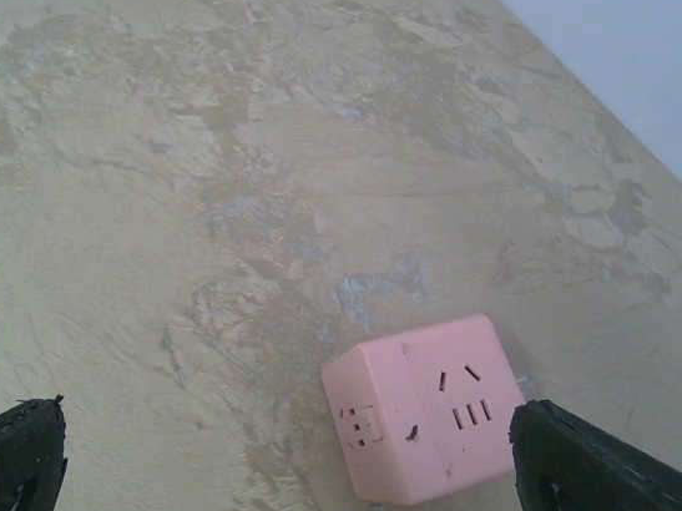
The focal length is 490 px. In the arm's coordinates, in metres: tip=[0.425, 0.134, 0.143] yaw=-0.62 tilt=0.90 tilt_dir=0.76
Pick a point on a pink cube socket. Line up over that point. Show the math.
Pink cube socket: at (425, 399)
Spot straight below the gripper: (217, 457)
Error right in the picture ≈ 0.069 m
Error up in the picture ≈ 0.019 m
Picture right, in the arm's axes = (cos(yaw), sin(yaw)) = (cos(-0.62), sin(-0.62)) = (0.814, -0.581)
Picture up, in the arm's axes = (-sin(yaw), cos(yaw)) = (0.581, 0.814)
Move = error right × picture right + error up × picture up = 0.069 × (0.814, -0.581) + 0.019 × (0.581, 0.814) = (0.067, -0.025) m
New position = tip + move = (0.425, 0.134) + (0.067, -0.025) = (0.492, 0.109) m
Length of the move = √(0.067² + (-0.025)²) = 0.072 m
Already lined up (within 0.02 m)? 0.072 ≥ 0.02, so no
